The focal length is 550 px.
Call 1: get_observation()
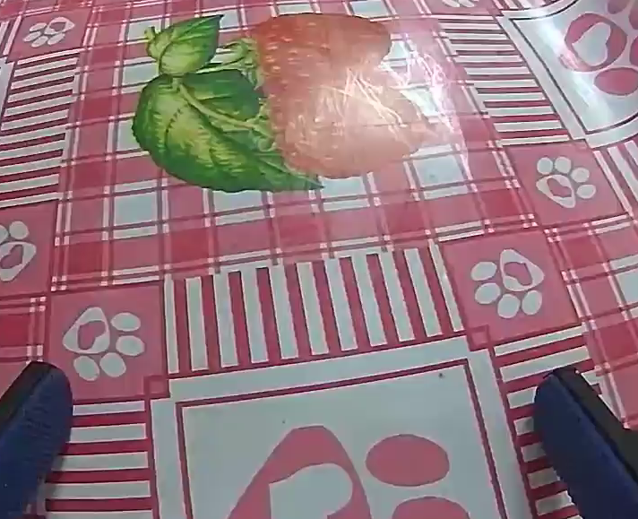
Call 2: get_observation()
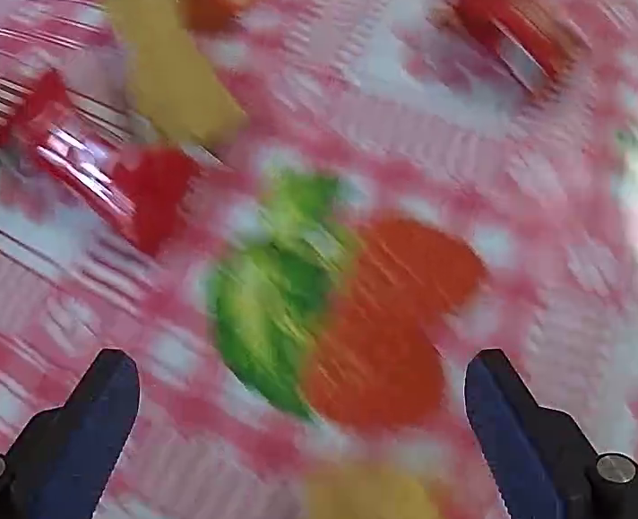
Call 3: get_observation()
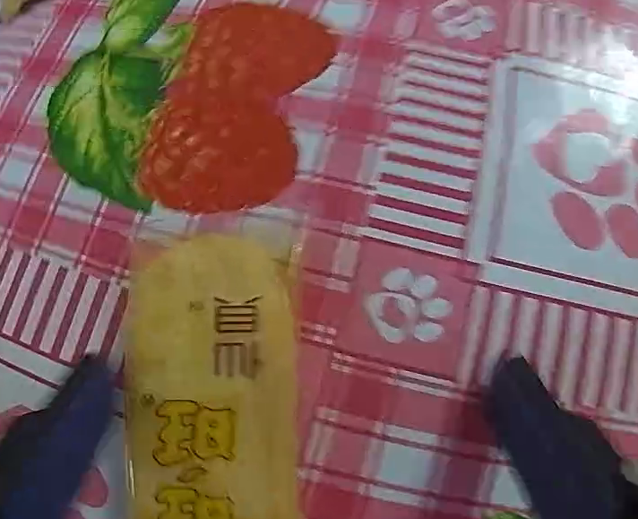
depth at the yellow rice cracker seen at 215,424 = 108 mm
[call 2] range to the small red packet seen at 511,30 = 198 mm
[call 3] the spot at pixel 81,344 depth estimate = 129 mm
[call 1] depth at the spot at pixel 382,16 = 184 mm
